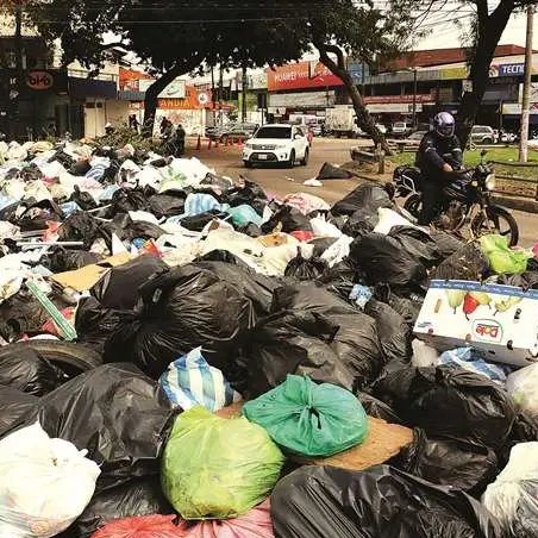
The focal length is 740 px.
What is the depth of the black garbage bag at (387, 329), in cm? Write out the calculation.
Endpoints: (378, 300), (405, 362)
True span ≈ 37.0 cm
Apparent span = sqrt((405 - 378)^2 + (362 - 300)^2) = 68 px
Distance = focal length * true span / apparent span = 740 * 37.0 / 68 = 402.6 cm
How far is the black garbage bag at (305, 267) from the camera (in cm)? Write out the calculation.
Endpoints: (288, 262), (328, 269)
True span ≈ 28.2 cm
Apparent span = sqrt((328 - 288)^2 + (269 - 262)^2) = 41 px
Distance = focal length * true span / apparent span = 740 * 28.2 / 41 = 509.0 cm
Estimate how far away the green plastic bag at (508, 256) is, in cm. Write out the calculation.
Endpoints: (477, 241), (526, 268)
True span ≈ 39.6 cm
Apparent span = sqrt((526 - 477)^2 + (268 - 241)^2) = 56 px
Distance = focal length * true span / apparent span = 740 * 39.6 / 56 = 523.3 cm
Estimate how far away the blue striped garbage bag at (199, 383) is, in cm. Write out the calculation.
Endpoints: (175, 360), (215, 411)
True span ≈ 29.1 cm
Apparent span = sqrt((215 - 175)^2 + (411 - 360)^2) = 65 px
Distance = focal length * true span / apparent span = 740 * 29.1 / 65 = 331.3 cm
